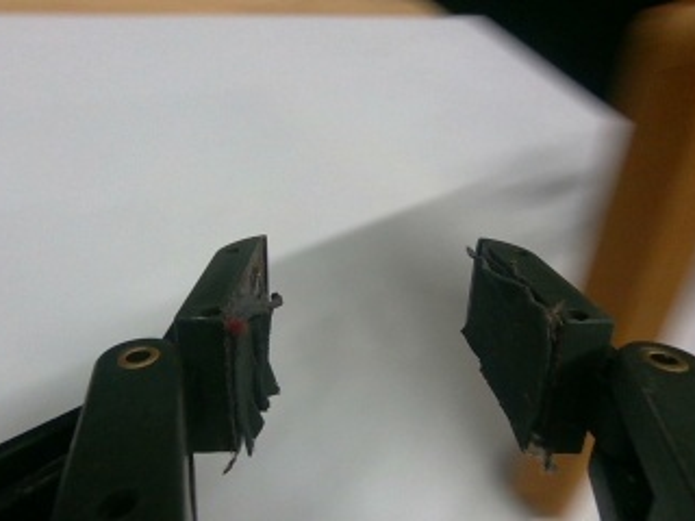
Q: Give an estimate of the distance between pixel <468, 498> and pixel <559, 137>.
1: 7 inches
2: 27 inches
3: 14 inches
A: 3: 14 inches
Q: I want the depth gap: how far behind pixel <639, 448> is pixel <363, 220>?
1: 8 inches
2: 4 inches
3: 15 inches
A: 1: 8 inches
Q: What depth does the camera see pixel <468, 498> at?
1: 3 inches
2: 7 inches
A: 2: 7 inches
Q: Tell me how far into the scene pixel <559, 137> sits, measured from the camera.
1: 17 inches
2: 11 inches
3: 25 inches
A: 1: 17 inches
Q: Between pixel <285, 68> and pixel <140, 51>, which is at greater depth?
1: pixel <140, 51>
2: pixel <285, 68>
A: 2: pixel <285, 68>
Q: Is pixel <589, 74> less than 53 inches away from where the picture was taken?
1: Yes
2: No
A: 1: Yes
